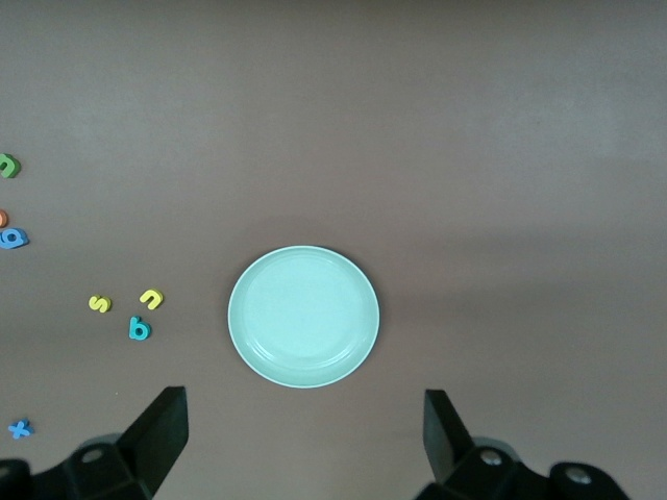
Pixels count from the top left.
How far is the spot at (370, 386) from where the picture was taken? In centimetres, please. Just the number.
57.7

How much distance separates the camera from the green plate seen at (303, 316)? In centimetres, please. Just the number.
55.1

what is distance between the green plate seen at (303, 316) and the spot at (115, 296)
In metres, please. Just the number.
0.257

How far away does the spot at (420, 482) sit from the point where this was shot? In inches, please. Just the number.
24.1

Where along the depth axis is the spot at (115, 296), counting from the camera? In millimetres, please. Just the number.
543

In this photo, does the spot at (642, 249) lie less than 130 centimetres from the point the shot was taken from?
yes

